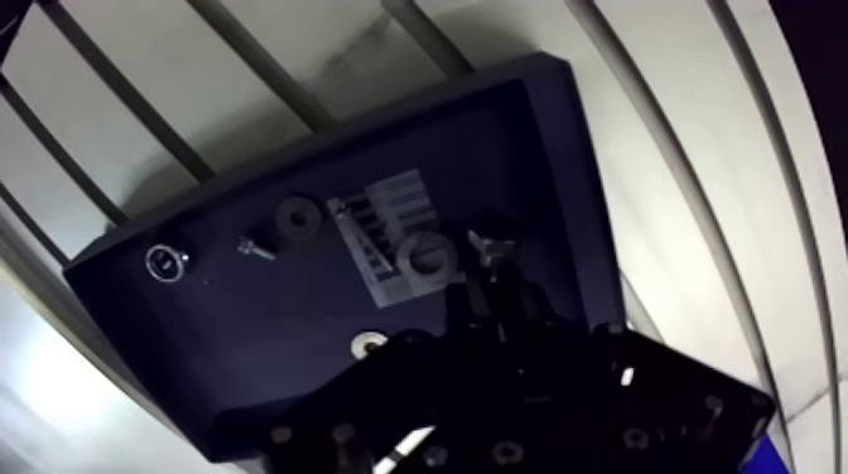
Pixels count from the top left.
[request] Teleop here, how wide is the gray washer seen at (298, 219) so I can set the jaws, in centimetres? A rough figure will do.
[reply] 2 centimetres
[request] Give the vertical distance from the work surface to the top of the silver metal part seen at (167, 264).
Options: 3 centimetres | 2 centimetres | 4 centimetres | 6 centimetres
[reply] 2 centimetres
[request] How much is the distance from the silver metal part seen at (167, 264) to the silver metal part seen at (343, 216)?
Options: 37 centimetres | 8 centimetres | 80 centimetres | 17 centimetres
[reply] 8 centimetres
